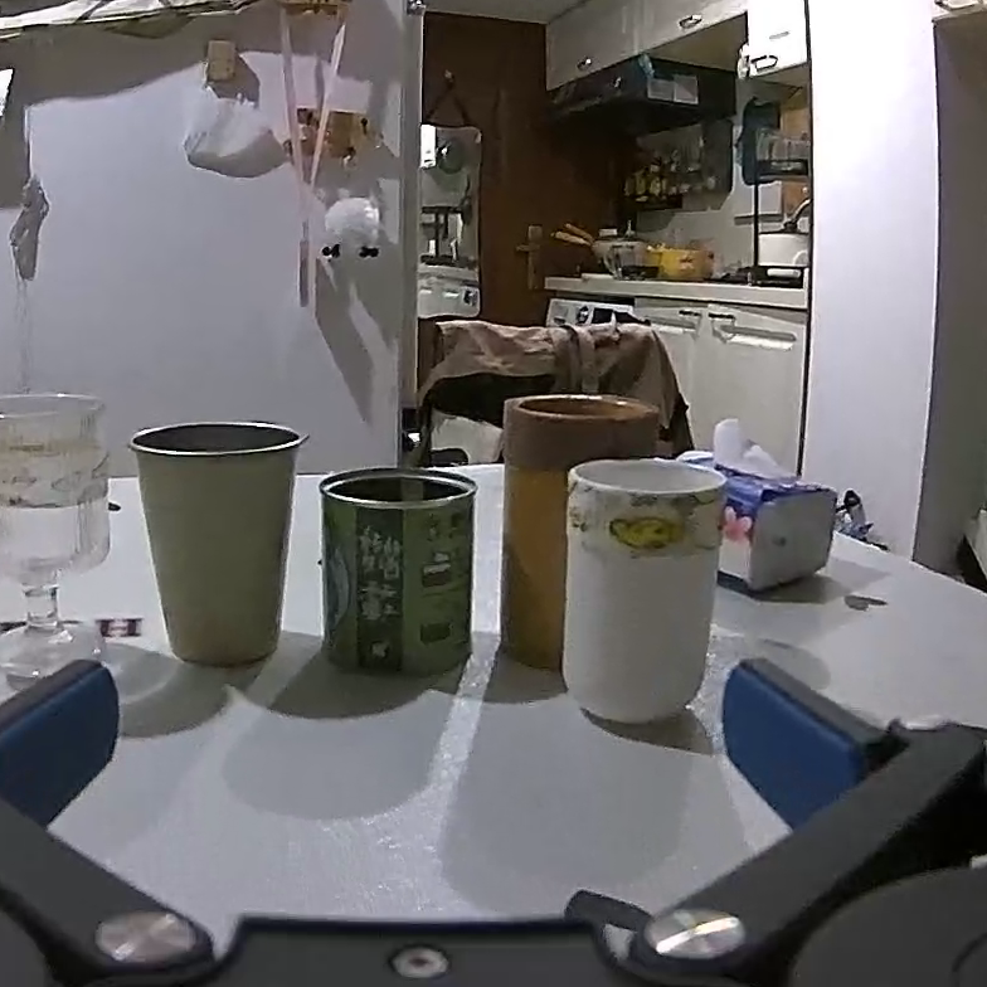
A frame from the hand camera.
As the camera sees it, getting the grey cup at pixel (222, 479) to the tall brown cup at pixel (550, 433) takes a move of 0.14 m right, 0.02 m up and 0.01 m forward.
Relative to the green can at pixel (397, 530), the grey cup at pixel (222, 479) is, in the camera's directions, 0.07 m left, 0.02 m up and 0.01 m back.
